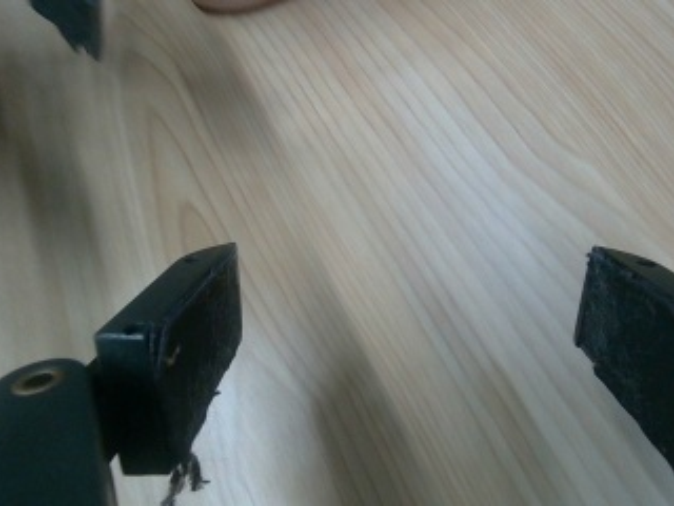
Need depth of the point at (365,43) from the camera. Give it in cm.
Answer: Estimated at 18.8 cm.
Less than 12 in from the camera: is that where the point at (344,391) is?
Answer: Yep
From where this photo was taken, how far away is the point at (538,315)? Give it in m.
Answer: 0.132 m.
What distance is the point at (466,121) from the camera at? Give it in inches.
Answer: The depth is 6.5 in.
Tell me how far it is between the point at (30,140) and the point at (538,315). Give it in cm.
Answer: Around 19.5 cm, point to point.
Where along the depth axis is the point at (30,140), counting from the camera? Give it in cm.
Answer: It's roughly 18.3 cm from the lens.
